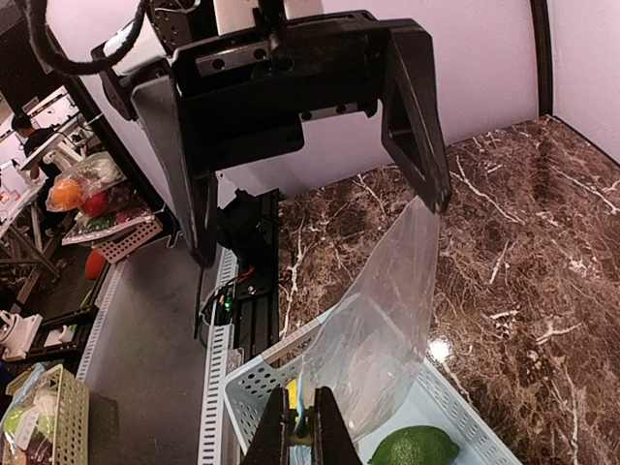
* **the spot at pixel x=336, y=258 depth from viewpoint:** 56.1 cm
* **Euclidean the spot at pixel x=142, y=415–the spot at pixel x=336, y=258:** 43.1 cm
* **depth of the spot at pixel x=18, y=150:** 258.6 cm
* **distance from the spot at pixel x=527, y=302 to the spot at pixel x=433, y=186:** 37.2 cm
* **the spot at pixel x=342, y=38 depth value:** 12.7 cm
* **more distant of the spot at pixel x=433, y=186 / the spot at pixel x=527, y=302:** the spot at pixel x=527, y=302
